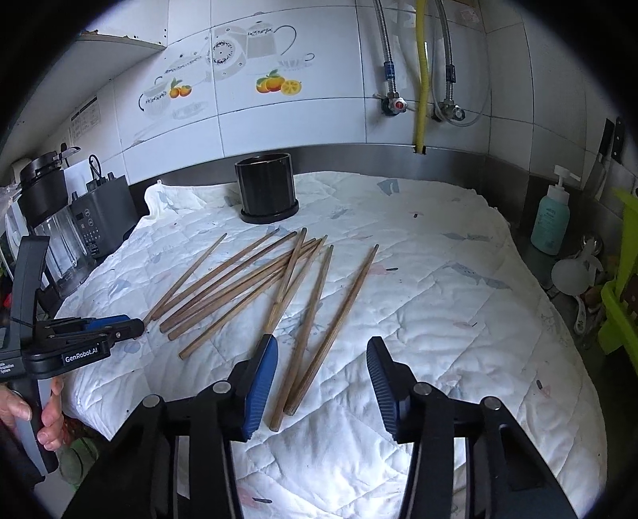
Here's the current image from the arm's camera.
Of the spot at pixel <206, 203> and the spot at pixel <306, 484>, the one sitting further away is the spot at pixel <206, 203>.
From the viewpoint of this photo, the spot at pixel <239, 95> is 16 inches away.
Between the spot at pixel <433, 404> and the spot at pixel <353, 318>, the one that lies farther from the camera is the spot at pixel <353, 318>.
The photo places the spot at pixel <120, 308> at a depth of 10 inches.
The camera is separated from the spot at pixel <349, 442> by 5 inches.
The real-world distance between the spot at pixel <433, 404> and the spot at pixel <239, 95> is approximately 24 inches.
